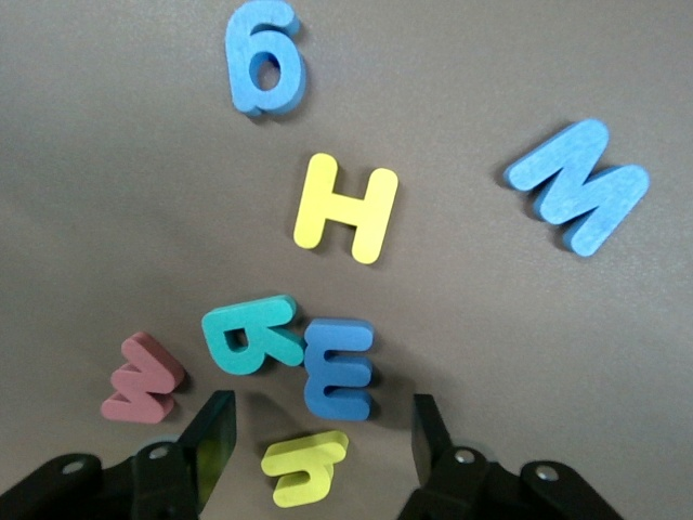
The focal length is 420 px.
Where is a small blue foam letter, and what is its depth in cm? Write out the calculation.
Location: (261, 27)
Edge pixels: (227, 62), (299, 53)
Size in pixels = sqrt((299 - 227)^2 + (62 - 53)^2) = 73 px
Physical size ≈ 2.3 cm
Distance from the camera = focal length * physical size / size in pixels = 420 * 2.3 / 73 = 13.2 cm
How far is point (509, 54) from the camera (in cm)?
13.3
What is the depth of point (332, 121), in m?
0.141
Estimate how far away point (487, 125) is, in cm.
13.7
